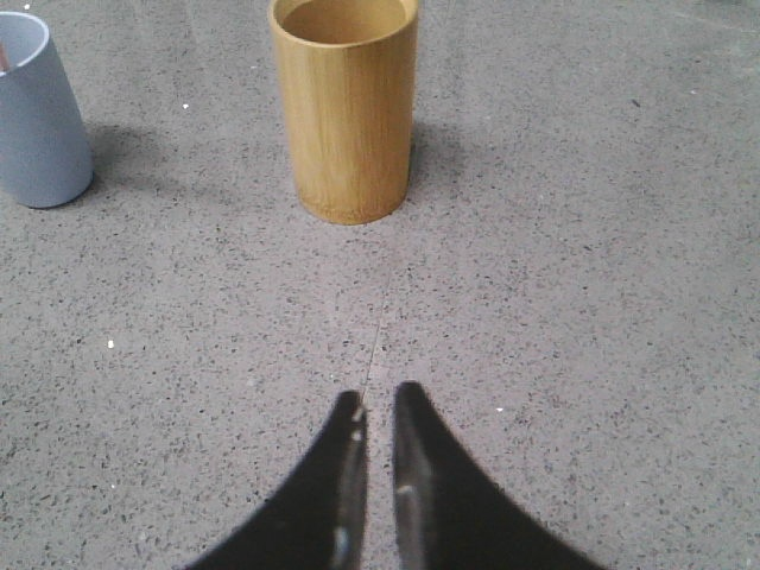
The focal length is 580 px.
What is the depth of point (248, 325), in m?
0.340
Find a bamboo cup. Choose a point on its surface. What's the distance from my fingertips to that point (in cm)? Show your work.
Where the fingertips would meet: at (387, 430), depth ~ 11.7 cm
Bamboo cup: at (344, 52), depth ~ 28.4 cm
Forward = object depth - fingertip depth = 28.4 - 11.7 = 16.7 cm
Right of the fingertips ~ -2.0 cm
Down from the fingertips ~ -13.9 cm
Total distance = sqrt(forward**2 + right**2 + down**2) = sqrt(16.7**2 + (-2.0)**2 + (-13.9)**2) = 21.8 cm
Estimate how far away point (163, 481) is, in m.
0.284
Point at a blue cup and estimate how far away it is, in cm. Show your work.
Location: (45, 157)
Opposite edges: (46, 25), (46, 207)
Span in the image = 207 - 25 = 182 px
Real span ~ 11.7 cm
Depth = focal length * real span / span in the image = 580 * 11.7 / 182 = 37.3 cm
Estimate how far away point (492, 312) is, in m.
0.345
